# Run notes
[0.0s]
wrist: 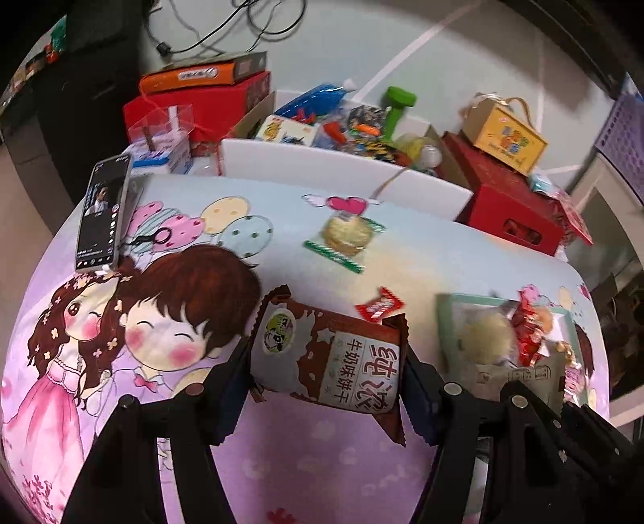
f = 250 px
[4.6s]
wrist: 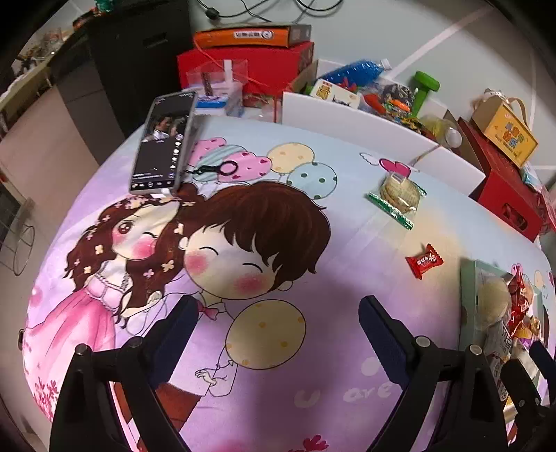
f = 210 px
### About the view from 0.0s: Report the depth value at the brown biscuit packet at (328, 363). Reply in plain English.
Around 9.4 cm.

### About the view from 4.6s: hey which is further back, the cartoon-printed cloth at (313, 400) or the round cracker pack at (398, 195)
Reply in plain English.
I'd go with the round cracker pack.

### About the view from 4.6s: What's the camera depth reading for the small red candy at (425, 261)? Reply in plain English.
Maybe 19.0 cm.

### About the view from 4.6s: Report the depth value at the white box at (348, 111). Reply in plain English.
Estimated at 28.4 cm.

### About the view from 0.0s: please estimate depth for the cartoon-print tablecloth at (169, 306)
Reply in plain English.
Its depth is about 20.5 cm.

